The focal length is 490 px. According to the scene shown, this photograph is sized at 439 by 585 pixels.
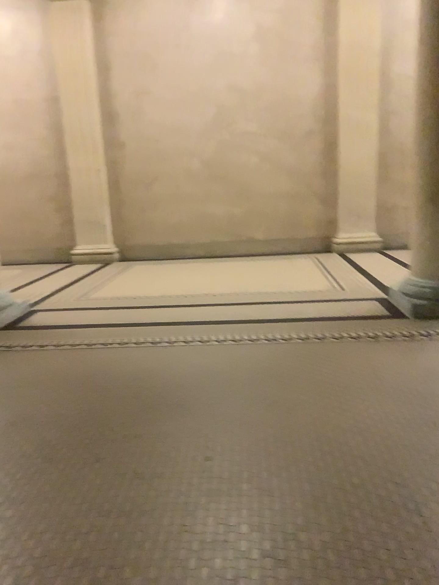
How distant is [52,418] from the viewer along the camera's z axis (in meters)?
2.51

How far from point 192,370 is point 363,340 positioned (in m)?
1.32

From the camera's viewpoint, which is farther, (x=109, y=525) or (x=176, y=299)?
(x=176, y=299)

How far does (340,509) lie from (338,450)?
1.34 ft

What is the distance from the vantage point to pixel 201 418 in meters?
2.45

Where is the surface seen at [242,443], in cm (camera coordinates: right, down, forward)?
(11, 71, 219)

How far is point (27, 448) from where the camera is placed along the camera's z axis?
7.29 ft

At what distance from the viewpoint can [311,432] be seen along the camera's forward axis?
2266mm

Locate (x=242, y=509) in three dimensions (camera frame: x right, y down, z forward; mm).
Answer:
(85, 795, 1733)

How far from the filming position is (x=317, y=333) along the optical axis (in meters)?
3.77

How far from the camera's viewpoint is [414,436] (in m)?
2.21

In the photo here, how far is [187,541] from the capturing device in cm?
159

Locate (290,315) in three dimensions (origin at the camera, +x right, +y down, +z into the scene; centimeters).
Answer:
(64, 26, 431)

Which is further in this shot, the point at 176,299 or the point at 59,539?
the point at 176,299

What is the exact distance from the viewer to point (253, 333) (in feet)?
12.6

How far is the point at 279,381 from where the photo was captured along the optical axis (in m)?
2.88

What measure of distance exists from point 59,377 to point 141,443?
3.54 feet

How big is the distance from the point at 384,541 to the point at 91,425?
1.45 meters

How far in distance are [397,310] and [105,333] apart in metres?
2.49

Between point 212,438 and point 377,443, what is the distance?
0.73 m
